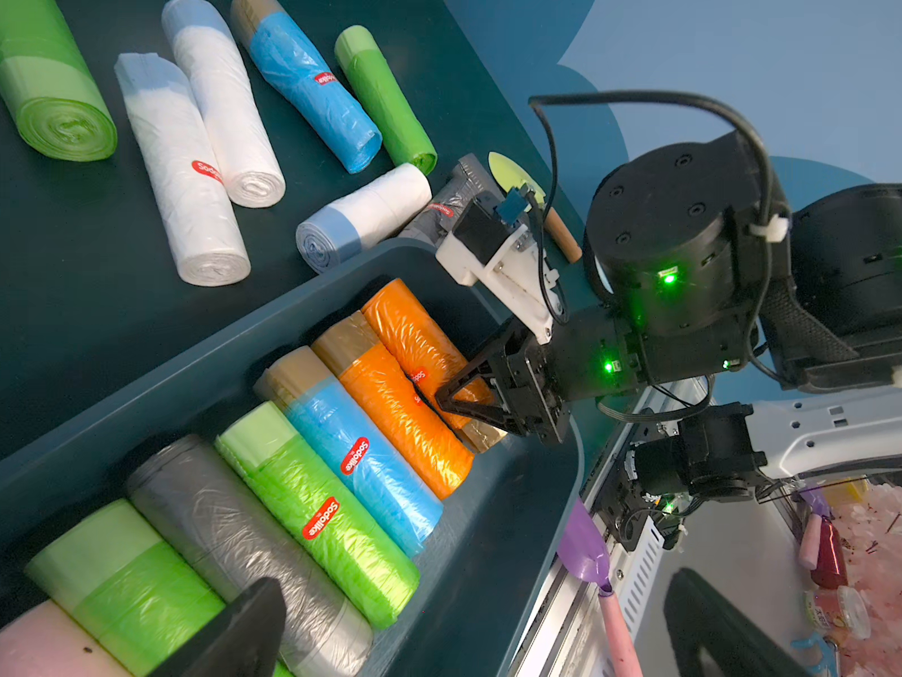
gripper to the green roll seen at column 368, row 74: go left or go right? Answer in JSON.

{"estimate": "left"}

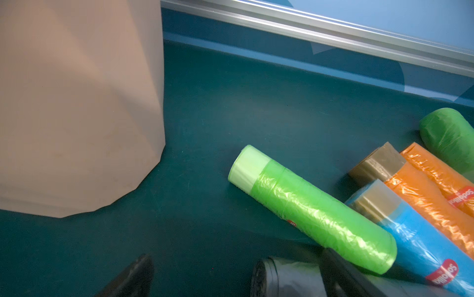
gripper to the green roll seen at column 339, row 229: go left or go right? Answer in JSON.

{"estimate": "right"}

